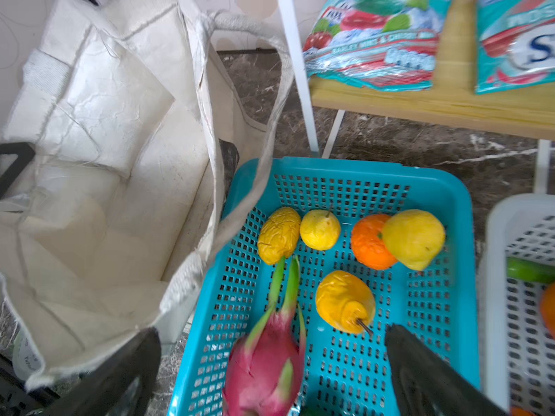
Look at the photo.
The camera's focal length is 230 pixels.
1. what side of the small yellow fruit at column 320, row 224 is the gripper on, horizontally speaking, in this image? Format: JSON
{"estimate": "left"}
2. Which way along the image's horizontal axis does the white basket at column 542, row 228 need to go to meet the small yellow fruit at column 320, row 224? Reply with left or right. Format: JSON
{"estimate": "left"}
3. Getting the dragon fruit at column 265, row 366 to the white basket at column 542, row 228 means moving it which way on screen, right or left? Format: JSON
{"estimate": "right"}
4. Should the white basket at column 542, row 228 go down or up in the frame in order to reach the dragon fruit at column 265, row 366? Format: JSON
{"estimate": "down"}
5. Relative to the photo, should the small yellow fruit at column 320, row 224 be pushed down or up so it arrives at the dragon fruit at column 265, row 366? Format: JSON
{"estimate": "down"}
